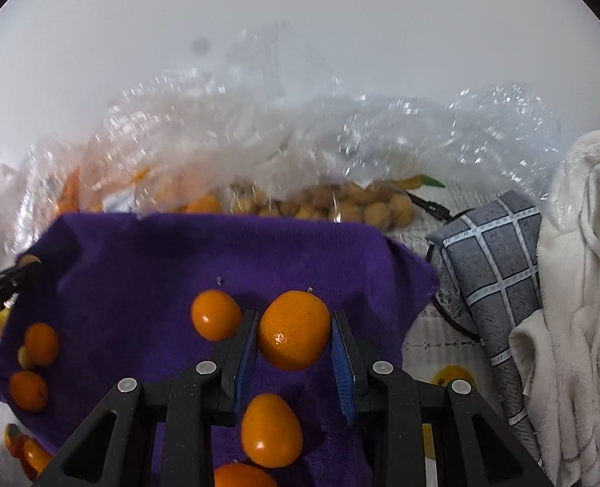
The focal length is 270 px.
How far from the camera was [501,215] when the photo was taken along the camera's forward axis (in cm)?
15.7

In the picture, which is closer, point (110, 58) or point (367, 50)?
point (367, 50)

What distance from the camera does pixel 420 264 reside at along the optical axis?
0.17 meters

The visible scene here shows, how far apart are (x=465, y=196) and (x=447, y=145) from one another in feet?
0.39

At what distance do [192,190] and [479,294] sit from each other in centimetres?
22.5

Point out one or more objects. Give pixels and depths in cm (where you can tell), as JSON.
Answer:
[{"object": "orange", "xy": [293, 330], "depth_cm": 9.8}, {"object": "grey checked cloth", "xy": [495, 267], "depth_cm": 14.1}, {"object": "white towel", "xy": [581, 302]}, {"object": "purple cloth", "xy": [139, 267], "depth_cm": 19.7}]

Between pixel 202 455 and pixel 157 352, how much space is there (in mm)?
138

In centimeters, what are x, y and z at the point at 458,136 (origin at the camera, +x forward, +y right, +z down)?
(12.3, 9.1, -6.2)

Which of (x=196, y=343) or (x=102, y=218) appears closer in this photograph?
(x=196, y=343)

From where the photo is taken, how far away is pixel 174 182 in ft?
0.68

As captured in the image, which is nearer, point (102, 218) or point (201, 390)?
point (201, 390)

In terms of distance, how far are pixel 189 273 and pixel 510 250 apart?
24.2cm

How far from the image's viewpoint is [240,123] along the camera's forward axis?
19.0 centimetres

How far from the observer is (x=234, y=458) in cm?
11.1

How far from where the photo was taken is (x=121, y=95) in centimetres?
19.9

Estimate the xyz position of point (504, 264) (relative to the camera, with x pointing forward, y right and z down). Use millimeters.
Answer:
(141, 140, 13)

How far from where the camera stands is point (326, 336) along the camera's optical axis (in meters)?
0.10

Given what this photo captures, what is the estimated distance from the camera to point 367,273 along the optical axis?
15.7cm
